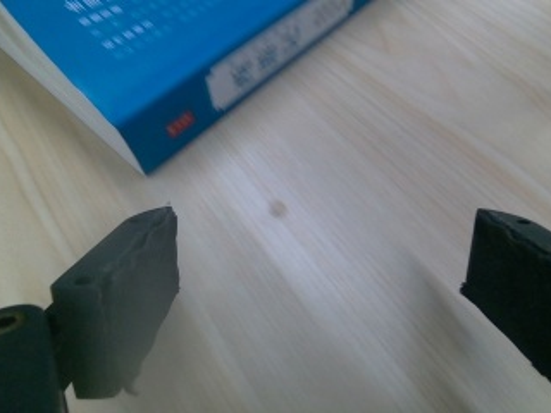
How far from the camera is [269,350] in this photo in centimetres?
11.0

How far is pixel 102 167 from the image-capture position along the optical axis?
0.15 metres

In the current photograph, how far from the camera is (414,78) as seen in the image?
6.33 inches

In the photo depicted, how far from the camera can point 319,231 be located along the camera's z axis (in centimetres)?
12.7

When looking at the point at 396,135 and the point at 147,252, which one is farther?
the point at 396,135

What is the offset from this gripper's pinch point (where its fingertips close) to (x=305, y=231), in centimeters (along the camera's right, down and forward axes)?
(-0.2, 0.2, 1.6)

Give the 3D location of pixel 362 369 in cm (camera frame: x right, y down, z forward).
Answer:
(2.5, 4.6, 10.6)

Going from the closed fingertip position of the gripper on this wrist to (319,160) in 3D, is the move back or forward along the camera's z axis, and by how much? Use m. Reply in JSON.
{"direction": "forward", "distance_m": 0.030}

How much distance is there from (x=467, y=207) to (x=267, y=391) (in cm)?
9.0

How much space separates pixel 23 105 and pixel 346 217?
147 mm

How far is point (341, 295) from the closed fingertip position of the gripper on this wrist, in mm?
23

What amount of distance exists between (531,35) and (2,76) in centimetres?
24.7

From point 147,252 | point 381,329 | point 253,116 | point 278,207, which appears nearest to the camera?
point 147,252

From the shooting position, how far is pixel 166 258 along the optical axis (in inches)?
3.20

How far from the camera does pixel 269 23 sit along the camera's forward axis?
0.14 meters

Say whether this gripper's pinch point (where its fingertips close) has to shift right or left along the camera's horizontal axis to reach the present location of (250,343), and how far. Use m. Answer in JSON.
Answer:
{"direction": "left", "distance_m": 0.020}

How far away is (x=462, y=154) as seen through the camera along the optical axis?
0.14m

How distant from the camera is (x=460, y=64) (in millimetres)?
164

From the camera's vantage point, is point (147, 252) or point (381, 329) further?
point (381, 329)

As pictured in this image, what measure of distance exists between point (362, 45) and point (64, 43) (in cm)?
12.2

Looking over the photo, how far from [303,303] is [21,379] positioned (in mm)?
80

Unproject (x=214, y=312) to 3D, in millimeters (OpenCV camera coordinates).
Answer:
(-19, 33, 116)

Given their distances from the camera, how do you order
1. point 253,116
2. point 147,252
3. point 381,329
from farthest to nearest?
point 253,116, point 381,329, point 147,252

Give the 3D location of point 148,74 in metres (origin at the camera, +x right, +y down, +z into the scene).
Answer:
(-0.042, -0.044, 0.125)

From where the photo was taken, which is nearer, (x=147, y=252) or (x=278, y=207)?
(x=147, y=252)

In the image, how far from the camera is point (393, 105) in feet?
0.50

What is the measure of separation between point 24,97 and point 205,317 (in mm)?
132
